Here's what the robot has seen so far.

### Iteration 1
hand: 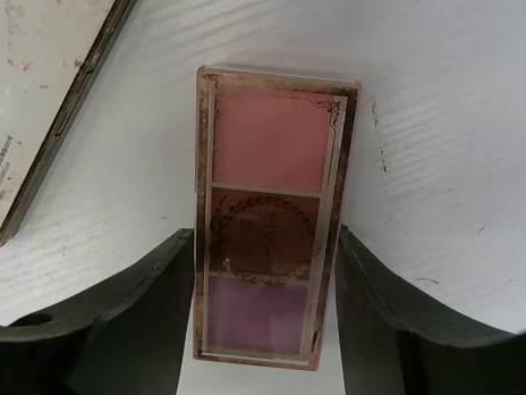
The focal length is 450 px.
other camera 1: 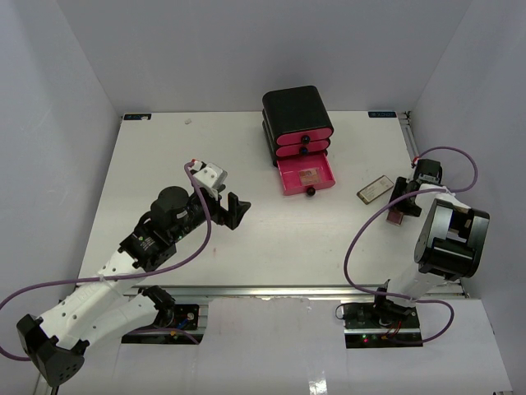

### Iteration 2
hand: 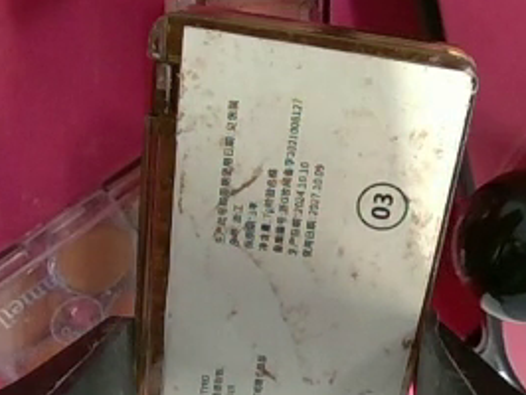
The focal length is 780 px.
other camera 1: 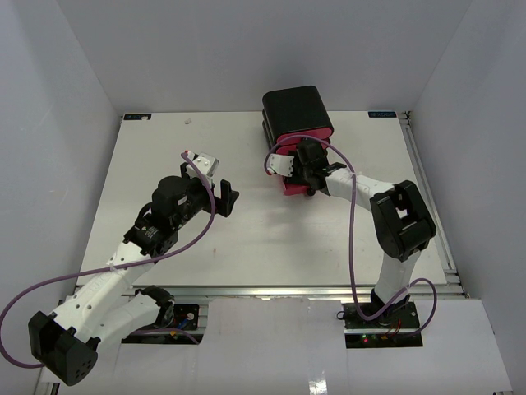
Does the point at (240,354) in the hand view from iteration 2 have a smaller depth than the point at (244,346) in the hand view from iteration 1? Yes
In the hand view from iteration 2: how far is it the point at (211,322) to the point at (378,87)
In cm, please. 5.0 cm
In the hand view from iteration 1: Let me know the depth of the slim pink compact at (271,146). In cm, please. 13.3 cm
